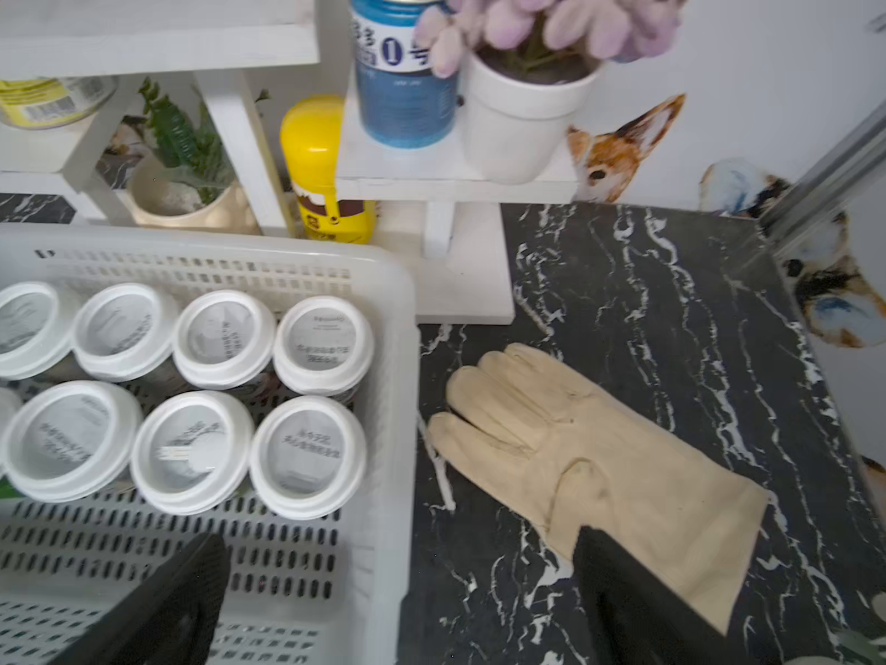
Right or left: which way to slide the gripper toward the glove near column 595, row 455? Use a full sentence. The side of the gripper that the glove near column 595, row 455 is on is the right.
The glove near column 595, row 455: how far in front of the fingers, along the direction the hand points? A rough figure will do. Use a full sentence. Along the tool axis, the glove near column 595, row 455 sits beyond the tool tip by 174 millimetres.
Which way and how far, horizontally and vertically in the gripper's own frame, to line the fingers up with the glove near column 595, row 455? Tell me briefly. Move the gripper 159 millimetres right and 132 millimetres down.
